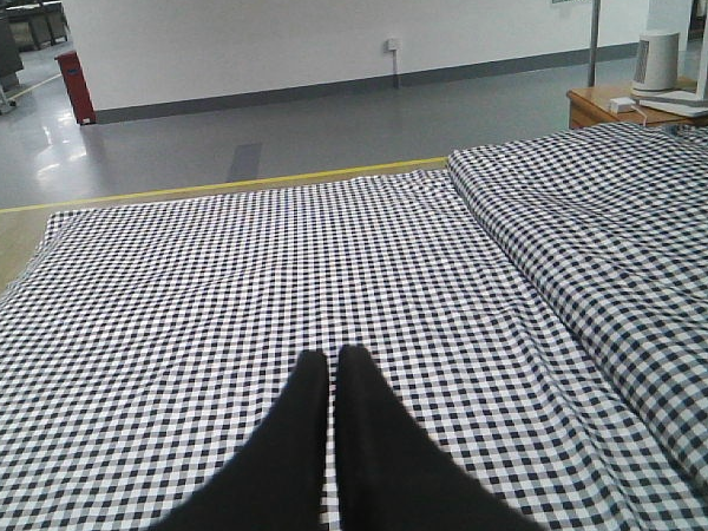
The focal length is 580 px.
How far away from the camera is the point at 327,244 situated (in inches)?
46.44

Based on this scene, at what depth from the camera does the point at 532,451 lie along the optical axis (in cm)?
67.6

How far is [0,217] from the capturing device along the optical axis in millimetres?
3162

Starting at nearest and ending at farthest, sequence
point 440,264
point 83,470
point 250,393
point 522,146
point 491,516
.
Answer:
point 491,516 < point 83,470 < point 250,393 < point 440,264 < point 522,146

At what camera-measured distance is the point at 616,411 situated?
715 millimetres

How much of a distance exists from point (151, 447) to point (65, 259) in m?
0.679

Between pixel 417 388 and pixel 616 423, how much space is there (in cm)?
23.6

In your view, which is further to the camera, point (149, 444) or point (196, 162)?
point (196, 162)

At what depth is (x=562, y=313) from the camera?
2.848 feet

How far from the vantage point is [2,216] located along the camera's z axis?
3.175m

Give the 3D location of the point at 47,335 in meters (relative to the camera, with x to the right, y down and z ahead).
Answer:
(-0.517, 0.119, 0.982)

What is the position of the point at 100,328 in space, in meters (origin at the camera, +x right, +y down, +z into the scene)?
(-0.429, 0.107, 0.986)

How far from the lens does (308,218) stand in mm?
1306

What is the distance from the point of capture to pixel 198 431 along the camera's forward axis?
75.1 centimetres

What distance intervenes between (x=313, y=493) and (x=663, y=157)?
128.1 cm

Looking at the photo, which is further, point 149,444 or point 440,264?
point 440,264

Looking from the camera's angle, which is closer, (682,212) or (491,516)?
(491,516)

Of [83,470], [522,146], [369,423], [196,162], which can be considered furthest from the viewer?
[196,162]

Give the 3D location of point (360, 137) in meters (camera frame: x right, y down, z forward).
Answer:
(0.040, -0.782, 3.543)

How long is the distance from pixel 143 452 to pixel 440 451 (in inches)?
28.78

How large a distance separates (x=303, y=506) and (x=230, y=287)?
3.369ft

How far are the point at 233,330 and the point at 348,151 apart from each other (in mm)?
2516

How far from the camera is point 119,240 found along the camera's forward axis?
1313 mm
